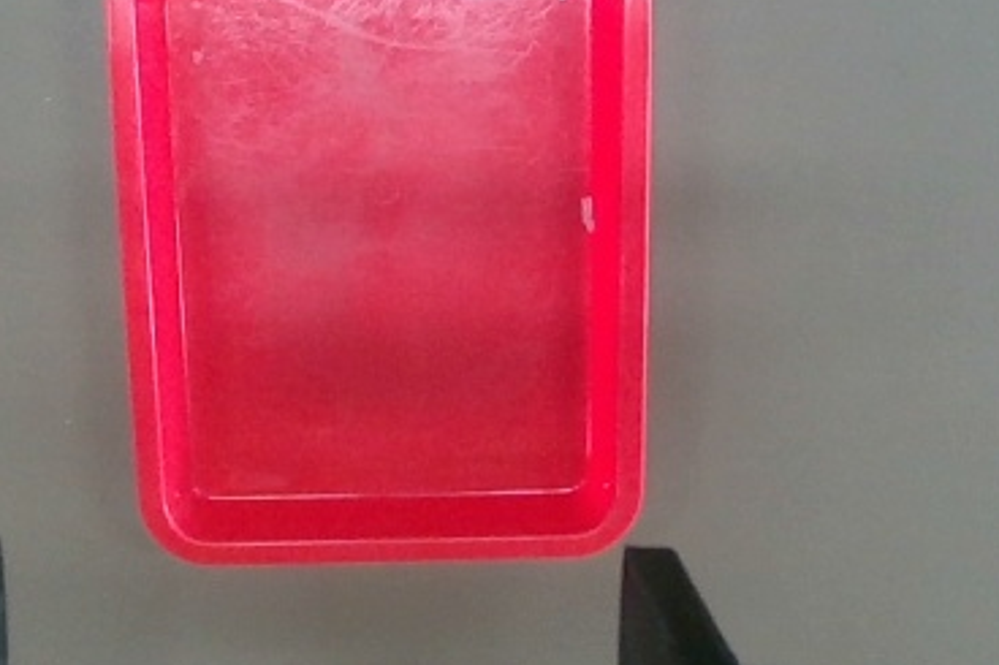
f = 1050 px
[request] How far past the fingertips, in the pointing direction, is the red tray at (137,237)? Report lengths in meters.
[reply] Roughly 0.370 m ahead of the tips.
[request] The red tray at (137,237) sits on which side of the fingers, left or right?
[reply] It's left for the red tray at (137,237).
